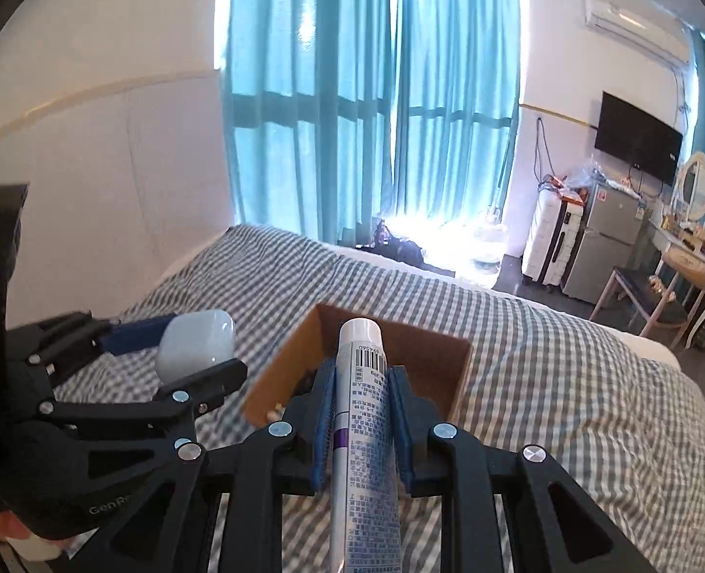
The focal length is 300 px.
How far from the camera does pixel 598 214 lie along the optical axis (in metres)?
1.30

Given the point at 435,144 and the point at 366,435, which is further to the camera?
the point at 435,144

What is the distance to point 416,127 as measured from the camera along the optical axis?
2.05 m

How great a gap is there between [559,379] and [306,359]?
36.2cm

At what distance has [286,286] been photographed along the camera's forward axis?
61.6cm

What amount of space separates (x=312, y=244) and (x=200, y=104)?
560 mm

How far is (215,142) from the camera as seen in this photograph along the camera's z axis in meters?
0.79

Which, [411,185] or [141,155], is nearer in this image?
[141,155]

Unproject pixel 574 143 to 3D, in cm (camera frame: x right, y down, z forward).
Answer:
(150.0, -99.5, 145.4)

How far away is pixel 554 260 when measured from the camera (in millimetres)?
1578

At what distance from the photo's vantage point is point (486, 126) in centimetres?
182.0

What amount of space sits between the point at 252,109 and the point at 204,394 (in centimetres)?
115.0

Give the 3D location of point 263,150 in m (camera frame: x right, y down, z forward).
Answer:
(-0.367, -0.561, 1.104)

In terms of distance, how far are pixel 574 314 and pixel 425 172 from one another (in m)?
1.53

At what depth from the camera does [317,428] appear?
0.08 metres

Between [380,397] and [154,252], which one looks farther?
[154,252]

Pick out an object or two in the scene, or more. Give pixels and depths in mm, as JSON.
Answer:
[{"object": "box", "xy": [285, 373], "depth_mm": 370}, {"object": "case", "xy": [195, 344], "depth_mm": 140}, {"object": "tube", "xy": [362, 436], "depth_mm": 87}]

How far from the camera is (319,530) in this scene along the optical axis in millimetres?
264
